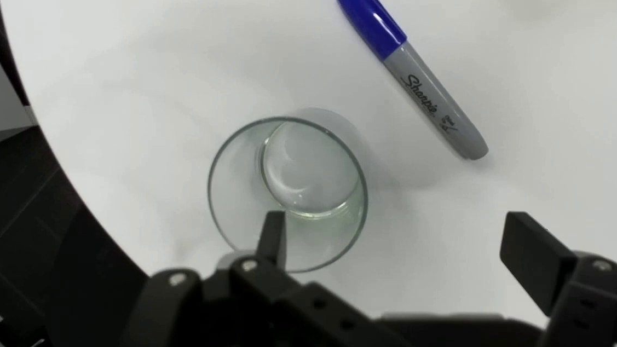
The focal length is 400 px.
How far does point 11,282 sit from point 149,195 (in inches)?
49.43

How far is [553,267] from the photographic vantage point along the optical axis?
0.407 ft

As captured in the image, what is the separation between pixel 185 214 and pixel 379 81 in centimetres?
17.3

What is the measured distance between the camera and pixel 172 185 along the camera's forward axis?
11.92 inches

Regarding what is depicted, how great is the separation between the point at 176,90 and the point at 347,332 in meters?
0.245

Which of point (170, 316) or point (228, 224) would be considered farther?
point (228, 224)

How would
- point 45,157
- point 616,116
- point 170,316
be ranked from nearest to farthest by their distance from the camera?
1. point 170,316
2. point 616,116
3. point 45,157

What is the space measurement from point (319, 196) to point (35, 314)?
4.388ft

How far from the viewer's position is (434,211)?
0.277 m

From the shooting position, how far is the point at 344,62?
0.865 feet

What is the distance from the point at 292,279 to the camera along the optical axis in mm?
106

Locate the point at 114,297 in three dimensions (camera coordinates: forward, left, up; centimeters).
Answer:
(60.8, 29.2, -18.7)

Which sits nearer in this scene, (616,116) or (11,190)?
(616,116)

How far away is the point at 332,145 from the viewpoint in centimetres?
27.7

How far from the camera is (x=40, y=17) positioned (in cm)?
28.6

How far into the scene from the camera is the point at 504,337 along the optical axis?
88 millimetres

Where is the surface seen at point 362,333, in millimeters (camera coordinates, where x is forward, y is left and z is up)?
(81, -11, -32)
